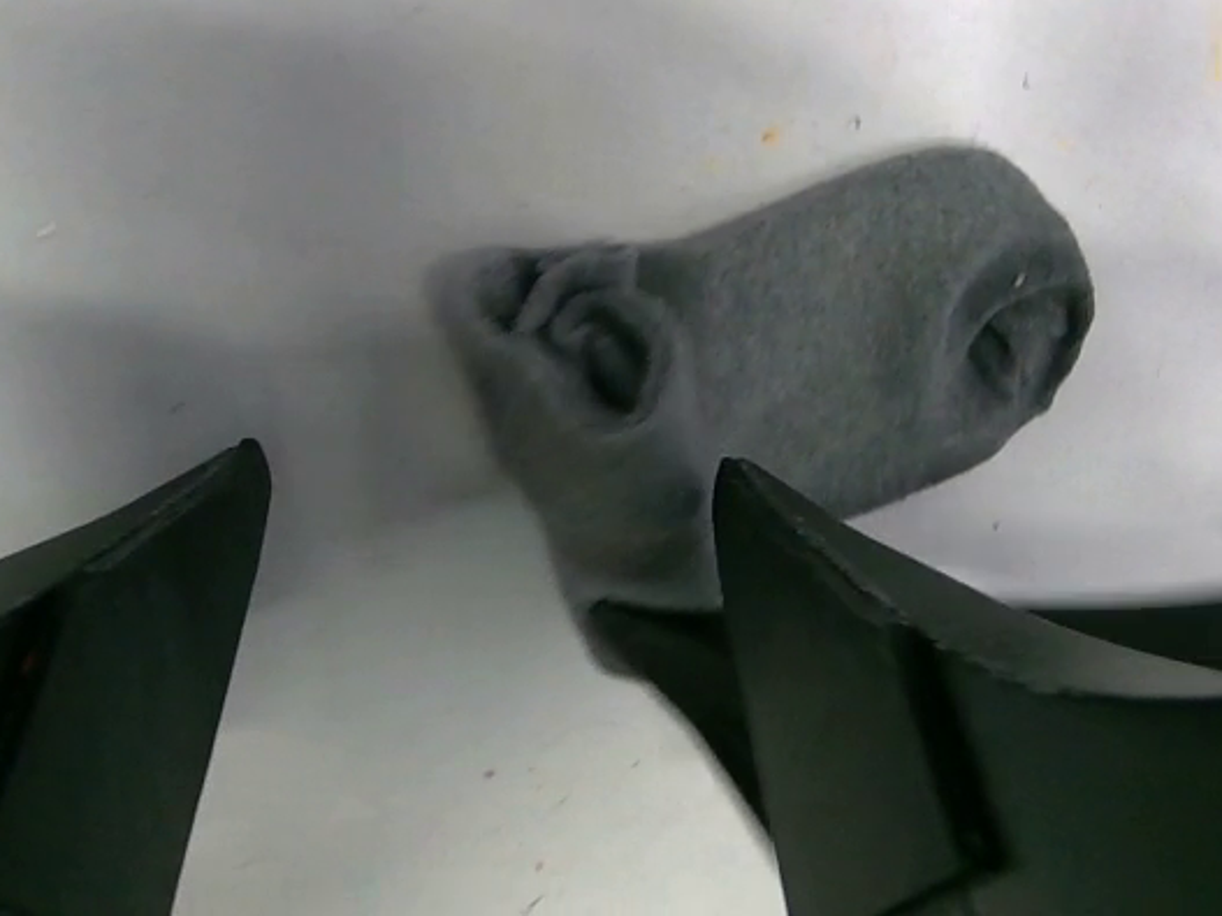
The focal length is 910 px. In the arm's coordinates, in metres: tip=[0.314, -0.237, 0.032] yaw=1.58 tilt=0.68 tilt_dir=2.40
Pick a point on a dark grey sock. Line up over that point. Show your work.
Dark grey sock: at (856, 337)
Going straight down, the gripper lands at: (437, 420)
Offset right in the picture ≈ 0.097 m
Offset up in the picture ≈ 0.002 m
Picture right, in the arm's axes = (cos(yaw), sin(yaw)) = (cos(1.58), sin(1.58)) = (-0.009, 1.000)
Picture up, in the arm's axes = (-sin(yaw), cos(yaw)) = (-1.000, -0.009)
Move = offset right * picture right + offset up * picture up = 0.097 * (-0.009, 1.000) + 0.002 * (-1.000, -0.009) = (-0.003, 0.097) m
New position = tip + move = (0.314, -0.237) + (-0.003, 0.097) = (0.311, -0.140) m
Length of the move = sqrt((-0.003)^2 + 0.097^2) = 0.097 m
Lined up already (within 0.02 m)? 0.097 >= 0.02, so no
